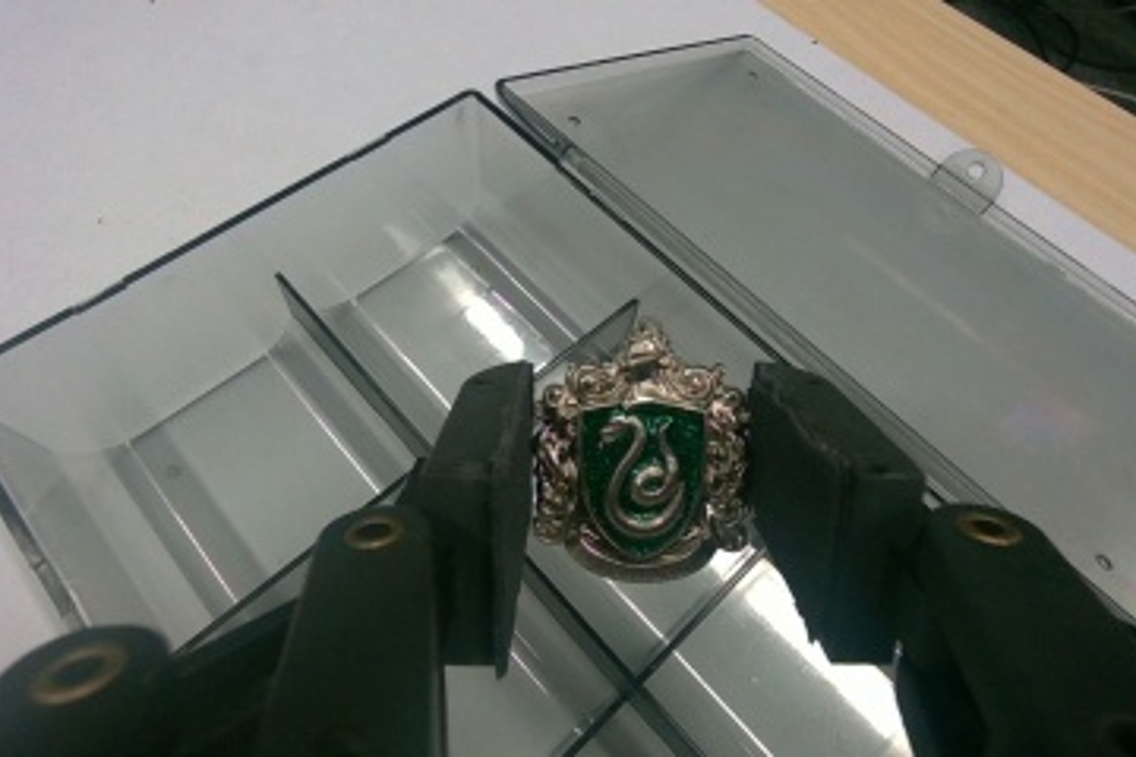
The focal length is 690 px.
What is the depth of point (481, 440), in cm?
7.9
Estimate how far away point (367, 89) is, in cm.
22.1
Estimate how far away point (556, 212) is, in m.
0.20
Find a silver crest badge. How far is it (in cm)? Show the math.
Position in the image: (642, 433)
Edges: (538, 449), (743, 449)
Span in the image = 743 - 538 = 205 px
Physical span: about 2.7 cm
Distance from the camera = focal length * physical span / span in the image = 690 * 2.7 / 205 = 9.1 cm
